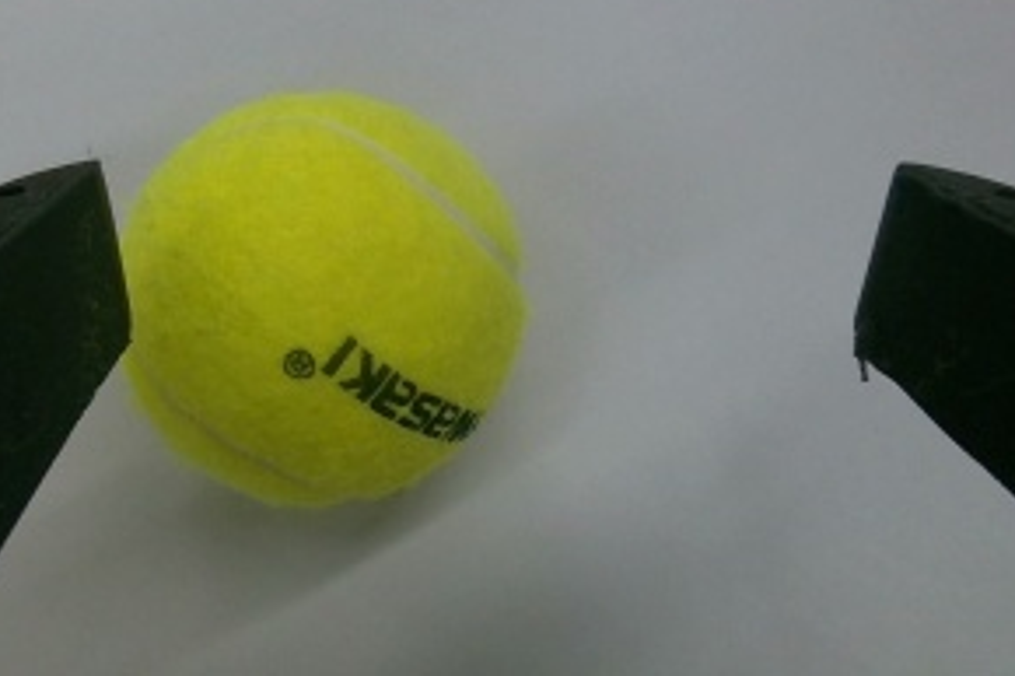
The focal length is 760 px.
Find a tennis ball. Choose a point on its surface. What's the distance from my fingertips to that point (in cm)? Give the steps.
Where the fingertips would meet: pixel (477, 222), depth ≈ 10.8 cm
Tennis ball: pixel (316, 243), depth ≈ 9.6 cm
Ahead = object depth − fingertip depth = 9.6 − 10.8 = -1.2 cm
Right of the fingertips ≈ -2.1 cm
Down from the fingertips ≈ 0.3 cm
Distance = √(ahead² + right² + down²) = √((-1.2)² + (-2.1)² + 0.3²) = 2.4 cm
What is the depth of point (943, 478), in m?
0.160
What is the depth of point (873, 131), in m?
0.191
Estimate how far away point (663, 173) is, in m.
0.178
